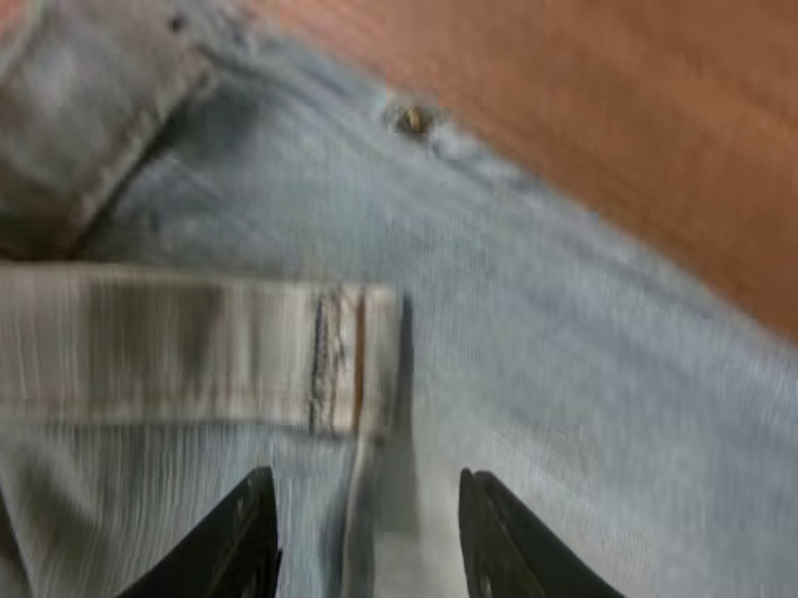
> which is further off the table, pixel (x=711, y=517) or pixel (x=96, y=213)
Pixel (x=96, y=213)
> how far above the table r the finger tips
2.6 in
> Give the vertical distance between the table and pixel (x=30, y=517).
1.1 in
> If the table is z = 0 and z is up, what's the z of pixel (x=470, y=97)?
0.0 in
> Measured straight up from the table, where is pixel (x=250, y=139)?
0.9 in
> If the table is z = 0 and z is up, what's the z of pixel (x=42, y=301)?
2.1 in
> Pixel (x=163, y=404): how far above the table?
1.3 in
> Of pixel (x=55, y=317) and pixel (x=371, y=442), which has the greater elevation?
Pixel (x=55, y=317)
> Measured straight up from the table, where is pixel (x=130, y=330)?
1.7 in
